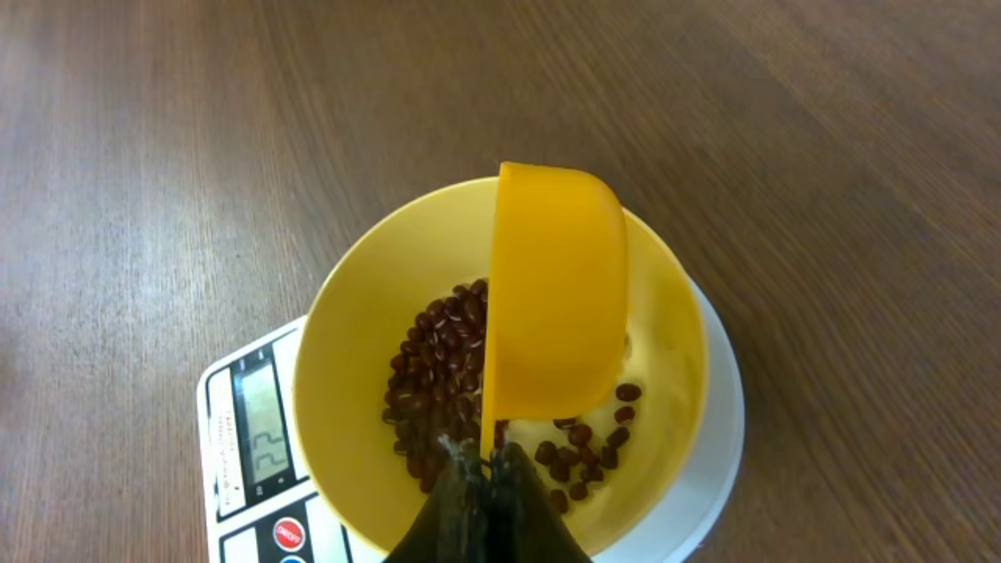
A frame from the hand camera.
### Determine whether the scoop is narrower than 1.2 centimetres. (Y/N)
N

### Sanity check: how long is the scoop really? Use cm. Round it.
about 6 centimetres

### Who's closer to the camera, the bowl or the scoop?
the scoop

